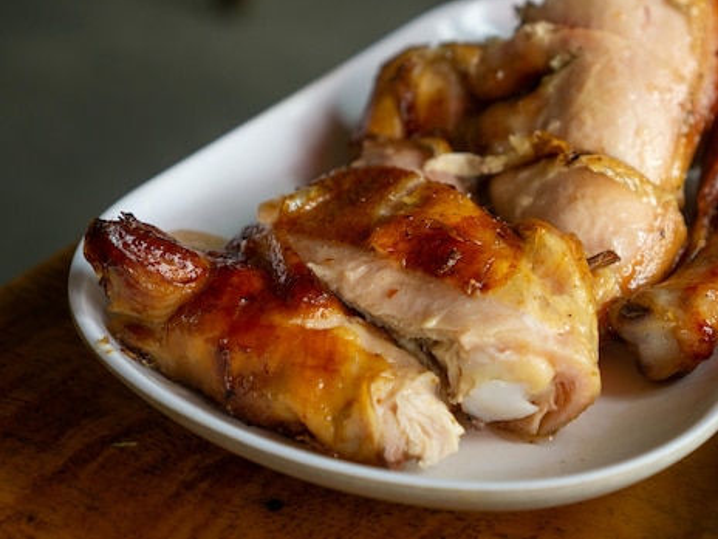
- What is the distance between the camera and the grilled chicken piece at [270, 344] in cm? Answer in a sentence.
- The range from the camera to the grilled chicken piece at [270, 344] is 42.8 cm.
- Let me know the depth of the white ceramic plate at [627, 397]. In cm, please. Answer in a sentence.
- The scene depth at the white ceramic plate at [627, 397] is 46.6 cm.
- Please tell me the depth of the point at [647, 281] as seen from the camera. In cm, please. Answer in a sentence.
- In this image, the depth of the point at [647, 281] is roughly 48.9 cm.
- Can you tell how far the point at [529, 236] is from the camera in cm? Answer in a sentence.
- The point at [529, 236] is at a depth of 44.7 cm.
- how far away is the white ceramic plate at [627, 397] from the grilled chicken piece at [270, 344]
In cm, please. Answer in a sentence.
- The actual distance between the grilled chicken piece at [270, 344] and the white ceramic plate at [627, 397] is close to 10.0 cm.
- Tell me if the point at [514, 203] is nearer to the camera than 65 cm. (Y/N)
- Y
- How far is the point at [715, 149] to the point at [647, 281] in cm? Answer in a sentence.
- In the real scene, the point at [715, 149] and the point at [647, 281] are separated by 7.1 cm, point to point.
- From where this photo was taken, how far away is the point at [715, 149] in cm? Answer in a sentence.
- The picture puts the point at [715, 149] at a depth of 54.2 cm.
